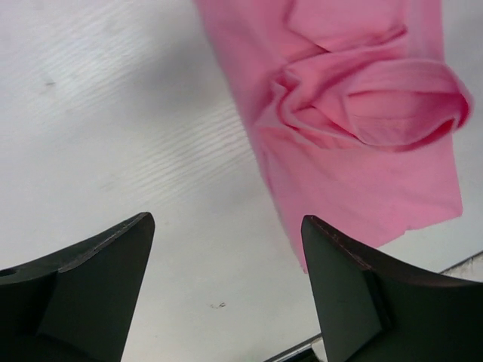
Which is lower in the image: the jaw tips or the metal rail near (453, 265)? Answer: the metal rail near (453, 265)
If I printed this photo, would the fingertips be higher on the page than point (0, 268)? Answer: yes
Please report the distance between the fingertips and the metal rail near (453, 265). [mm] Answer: 400 mm
